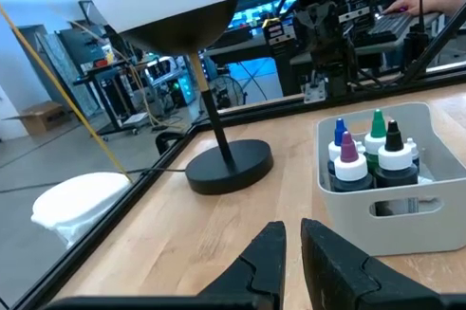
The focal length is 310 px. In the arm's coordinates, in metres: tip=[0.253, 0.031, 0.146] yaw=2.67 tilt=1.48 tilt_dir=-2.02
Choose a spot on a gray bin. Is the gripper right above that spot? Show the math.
Gray bin: pixel (433, 230)
Going straight down, the gripper lands: below the picture
Error right in the picture ≈ 0.112 m
Error up in the picture ≈ 0.128 m
Picture right, in the arm's axes = (cos(yaw), sin(yaw)) = (cos(2.67), sin(2.67)) = (-0.891, 0.454)
Picture up, in the arm's axes = (-sin(yaw), cos(yaw)) = (-0.454, -0.891)
Move = error right × picture right + error up × picture up = 0.112 × (-0.891, 0.454) + 0.128 × (-0.454, -0.891) = (-0.158, -0.063) m
Goal = tip + move = (0.253, 0.031) + (-0.158, -0.063) = (0.095, -0.032) m
Distance to move = √((-0.158)² + (-0.063)²) = 0.170 m
Lined up (within 0.02 m)? 0.170 ≥ 0.02, so no
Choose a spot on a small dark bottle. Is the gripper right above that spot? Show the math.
Small dark bottle: pixel (397, 170)
Going straight down, the gripper lands: below the picture
Error right in the picture ≈ 0.094 m
Error up in the picture ≈ 0.153 m
Picture right, in the arm's axes = (cos(yaw), sin(yaw)) = (cos(2.67), sin(2.67)) = (-0.891, 0.454)
Picture up, in the arm's axes = (-sin(yaw), cos(yaw)) = (-0.454, -0.891)
Move = error right × picture right + error up × picture up = 0.094 × (-0.891, 0.454) + 0.153 × (-0.454, -0.891) = (-0.153, -0.094) m
Goal = tip + move = (0.253, 0.031) + (-0.153, -0.094) = (0.100, -0.063) m
Distance to move = √((-0.153)² + (-0.094)²) = 0.180 m
Lined up (within 0.02 m)? 0.180 ≥ 0.02, so no
